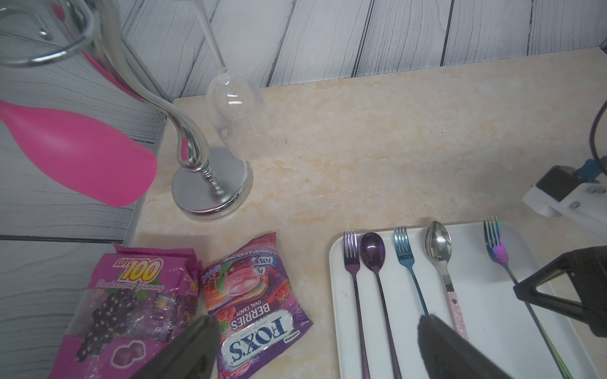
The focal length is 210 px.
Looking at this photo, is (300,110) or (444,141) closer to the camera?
(444,141)

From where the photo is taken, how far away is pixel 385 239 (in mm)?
343

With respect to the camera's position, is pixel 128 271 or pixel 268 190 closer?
pixel 128 271

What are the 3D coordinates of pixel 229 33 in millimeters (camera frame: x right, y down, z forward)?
(-181, -353, 481)

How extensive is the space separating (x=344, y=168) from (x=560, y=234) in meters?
0.353

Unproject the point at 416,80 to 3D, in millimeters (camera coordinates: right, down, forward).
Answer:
(262, -275, 522)

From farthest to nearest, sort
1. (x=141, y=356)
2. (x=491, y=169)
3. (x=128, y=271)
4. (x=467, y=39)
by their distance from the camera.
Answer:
(x=467, y=39) > (x=491, y=169) > (x=128, y=271) > (x=141, y=356)

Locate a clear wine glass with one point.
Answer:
[233,108]

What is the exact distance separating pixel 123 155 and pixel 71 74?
273 millimetres

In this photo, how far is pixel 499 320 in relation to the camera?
28.5cm

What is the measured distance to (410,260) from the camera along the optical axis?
0.322 meters

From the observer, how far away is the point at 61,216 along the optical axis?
0.328 metres

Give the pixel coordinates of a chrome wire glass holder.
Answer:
[211, 190]

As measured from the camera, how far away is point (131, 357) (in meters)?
0.245

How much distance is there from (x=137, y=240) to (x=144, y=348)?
0.192 m

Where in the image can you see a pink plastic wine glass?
[75, 147]

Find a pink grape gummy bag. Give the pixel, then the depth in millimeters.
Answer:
[131,296], 266 millimeters

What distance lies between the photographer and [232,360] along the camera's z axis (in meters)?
0.265

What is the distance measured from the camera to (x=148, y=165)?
27.3cm

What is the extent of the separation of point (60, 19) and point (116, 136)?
0.327 feet

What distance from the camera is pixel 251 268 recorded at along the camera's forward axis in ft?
0.998
